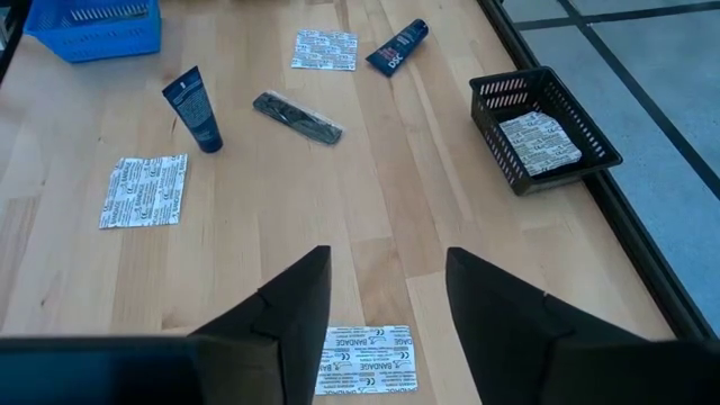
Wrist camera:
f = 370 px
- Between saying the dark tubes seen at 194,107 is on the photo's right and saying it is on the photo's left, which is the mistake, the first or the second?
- The first.
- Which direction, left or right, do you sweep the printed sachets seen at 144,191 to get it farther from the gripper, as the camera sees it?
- Left.
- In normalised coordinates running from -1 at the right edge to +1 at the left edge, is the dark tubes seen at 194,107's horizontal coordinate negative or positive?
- Positive.
